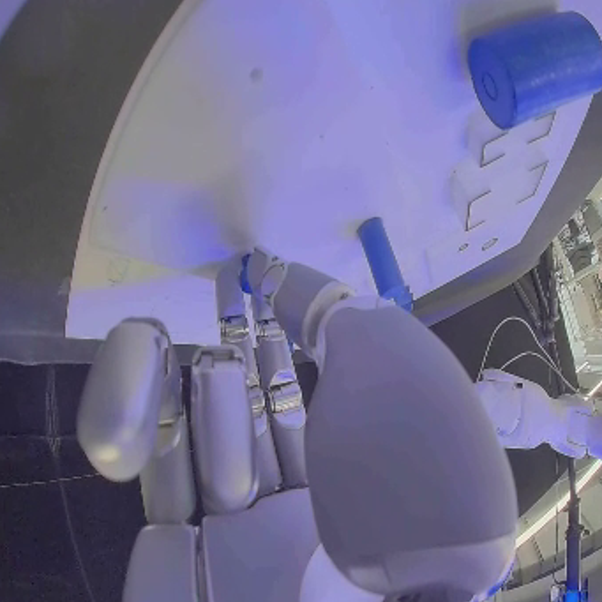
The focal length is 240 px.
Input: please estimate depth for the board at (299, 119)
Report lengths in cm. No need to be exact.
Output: 9
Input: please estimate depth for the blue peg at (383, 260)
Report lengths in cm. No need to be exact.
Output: 13
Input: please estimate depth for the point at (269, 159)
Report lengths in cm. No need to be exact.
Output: 10
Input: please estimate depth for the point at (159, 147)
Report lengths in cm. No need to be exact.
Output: 8
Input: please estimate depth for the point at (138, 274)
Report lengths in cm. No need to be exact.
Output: 13
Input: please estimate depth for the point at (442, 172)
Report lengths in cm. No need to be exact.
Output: 13
